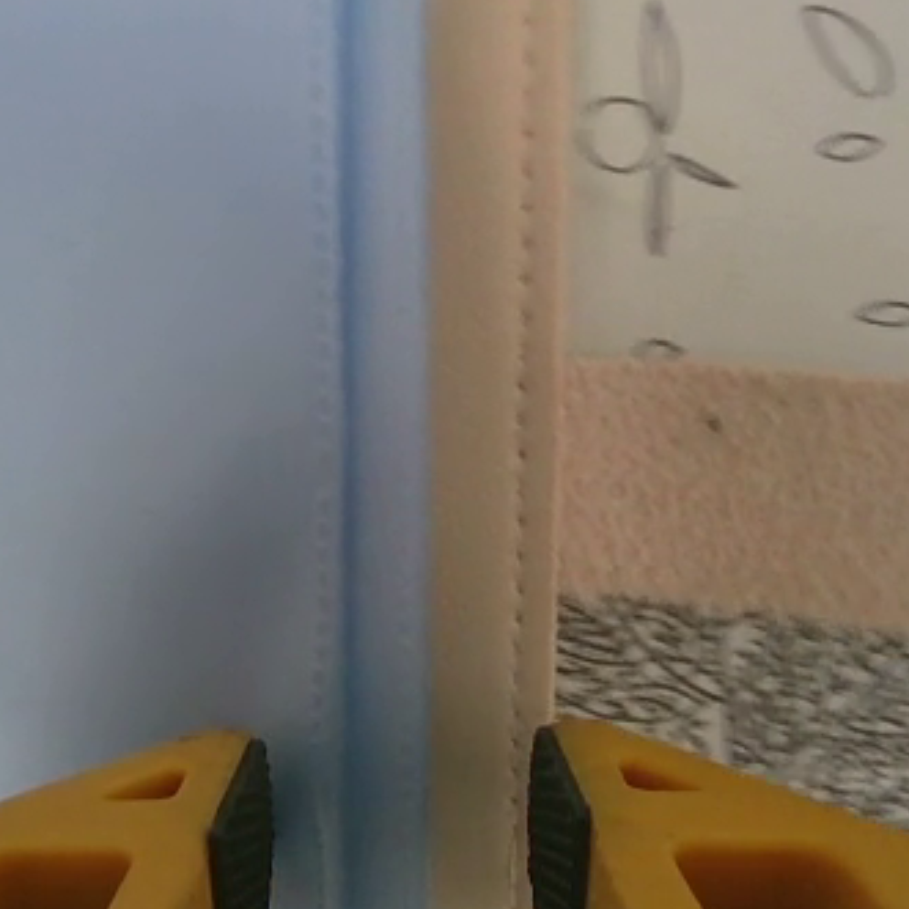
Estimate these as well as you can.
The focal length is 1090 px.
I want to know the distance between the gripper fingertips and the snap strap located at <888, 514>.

5.1 cm

